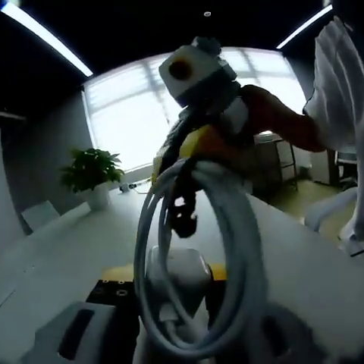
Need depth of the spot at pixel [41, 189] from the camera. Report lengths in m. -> around 1.990 m
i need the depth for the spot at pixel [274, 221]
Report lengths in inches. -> around 8.8 in
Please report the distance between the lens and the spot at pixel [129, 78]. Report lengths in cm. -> around 205.9 cm
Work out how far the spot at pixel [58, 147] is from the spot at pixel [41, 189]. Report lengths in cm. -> around 80.6 cm
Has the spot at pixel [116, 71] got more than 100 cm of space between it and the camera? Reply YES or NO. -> YES
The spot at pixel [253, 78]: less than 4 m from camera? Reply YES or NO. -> YES
